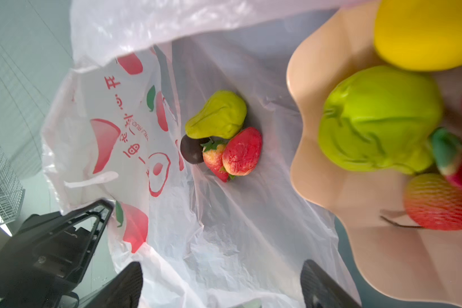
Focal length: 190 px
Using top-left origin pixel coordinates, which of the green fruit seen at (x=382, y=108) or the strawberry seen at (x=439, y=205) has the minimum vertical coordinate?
The green fruit

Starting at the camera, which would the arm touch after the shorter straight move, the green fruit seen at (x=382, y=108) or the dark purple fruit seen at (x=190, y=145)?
The green fruit

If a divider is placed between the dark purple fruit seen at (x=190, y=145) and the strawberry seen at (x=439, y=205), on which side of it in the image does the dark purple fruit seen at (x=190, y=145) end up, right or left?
Left

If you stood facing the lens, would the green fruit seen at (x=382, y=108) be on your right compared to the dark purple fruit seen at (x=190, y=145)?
No

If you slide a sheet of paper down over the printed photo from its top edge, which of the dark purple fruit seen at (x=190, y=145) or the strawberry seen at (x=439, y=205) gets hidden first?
The dark purple fruit

